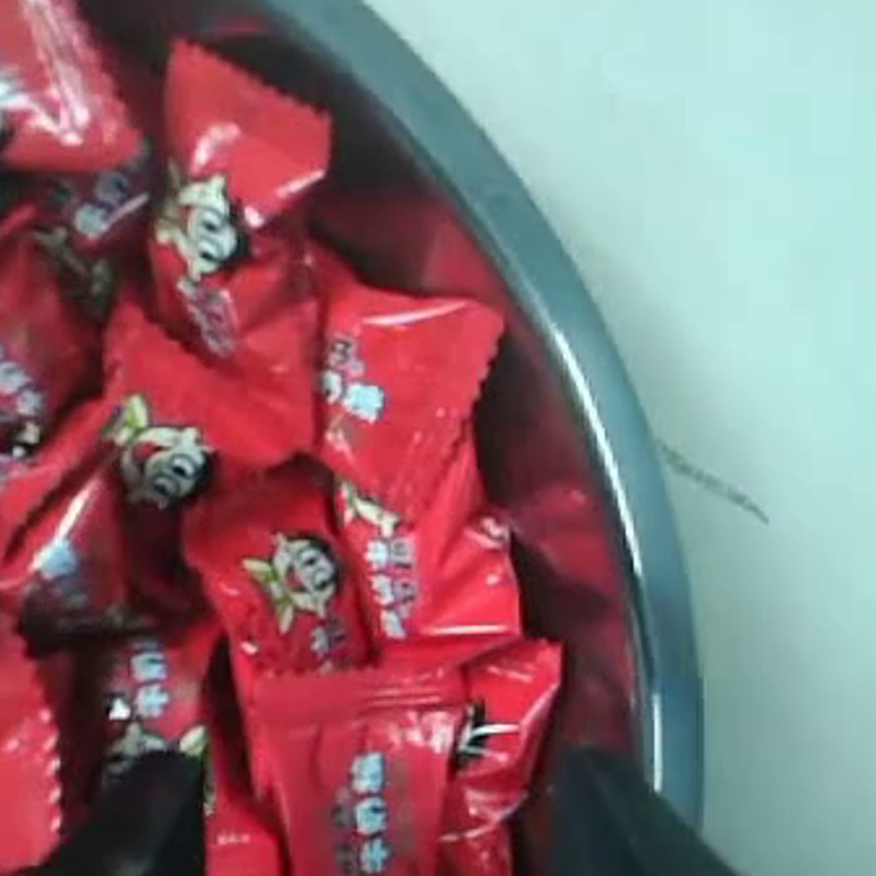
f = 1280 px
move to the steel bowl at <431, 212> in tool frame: Right 6 mm, up 50 mm, forward 53 mm
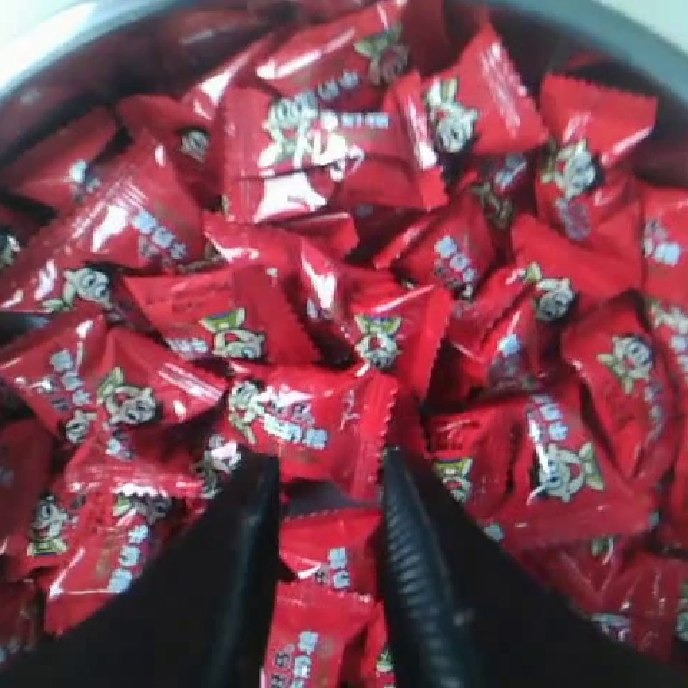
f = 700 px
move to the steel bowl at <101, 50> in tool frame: Left 47 mm, up 71 mm, forward 55 mm
